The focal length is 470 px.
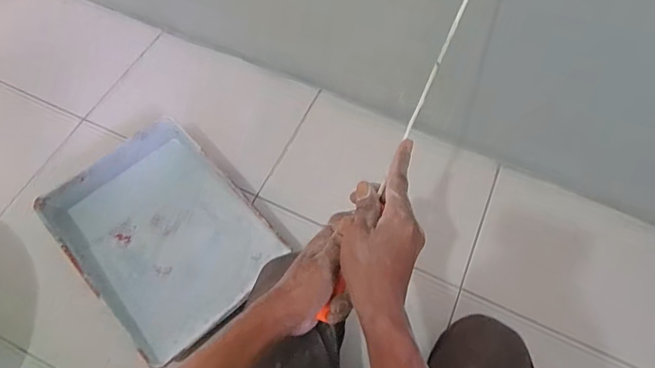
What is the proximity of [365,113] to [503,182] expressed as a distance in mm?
319

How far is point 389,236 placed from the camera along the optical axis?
0.445 metres

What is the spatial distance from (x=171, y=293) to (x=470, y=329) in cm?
47.1

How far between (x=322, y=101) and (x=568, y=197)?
0.517 meters

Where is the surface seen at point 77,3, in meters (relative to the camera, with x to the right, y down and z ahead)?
(-0.636, -0.460, 1.171)

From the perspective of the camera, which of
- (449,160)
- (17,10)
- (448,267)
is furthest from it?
(17,10)

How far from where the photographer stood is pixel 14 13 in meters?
1.130

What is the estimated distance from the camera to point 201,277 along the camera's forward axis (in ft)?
2.594

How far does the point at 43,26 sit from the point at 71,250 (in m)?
0.698

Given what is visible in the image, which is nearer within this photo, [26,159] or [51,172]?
[51,172]

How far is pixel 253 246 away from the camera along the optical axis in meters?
0.805

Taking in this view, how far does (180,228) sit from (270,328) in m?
0.425

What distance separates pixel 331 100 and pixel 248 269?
422 millimetres

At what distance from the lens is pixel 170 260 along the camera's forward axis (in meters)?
0.807

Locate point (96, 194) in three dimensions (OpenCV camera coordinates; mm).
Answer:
(-425, 20, 857)

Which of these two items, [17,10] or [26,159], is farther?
[17,10]

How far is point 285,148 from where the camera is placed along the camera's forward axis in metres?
0.954

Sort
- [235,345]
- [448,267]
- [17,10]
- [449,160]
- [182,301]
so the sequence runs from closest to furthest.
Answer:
[235,345]
[182,301]
[448,267]
[449,160]
[17,10]

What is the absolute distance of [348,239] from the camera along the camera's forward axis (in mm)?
463

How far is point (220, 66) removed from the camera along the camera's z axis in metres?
1.083

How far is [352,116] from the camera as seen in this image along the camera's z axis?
1030 millimetres

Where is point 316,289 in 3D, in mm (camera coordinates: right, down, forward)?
(-11, 106, 474)

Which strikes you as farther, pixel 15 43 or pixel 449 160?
pixel 15 43
